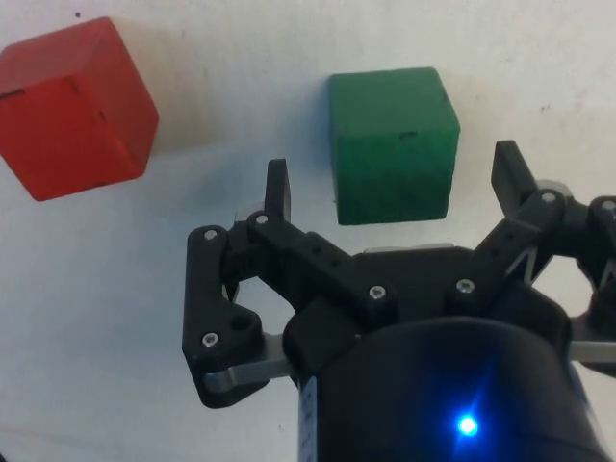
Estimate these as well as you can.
1. If you measured from the camera, would the surface at (71, 133) or the surface at (535, 112) be closer?
The surface at (71, 133), it seems.
2. In this picture, how far from the camera is the block at (392, 144)?
23.3 cm, roughly.
3. Camera distance of the surface at (408, 185)?
Somewhere near 24.7 cm.
4. Need depth of the surface at (160, 51) from the camera.
25.6 cm, roughly.
5. What depth would a depth sensor at the camera report for the surface at (2, 343)?
That's 39.3 cm.
6. Let me know the depth of the surface at (188, 50).
The depth is 25.6 cm.
7. distance camera the surface at (399, 112)
That's 24.0 cm.
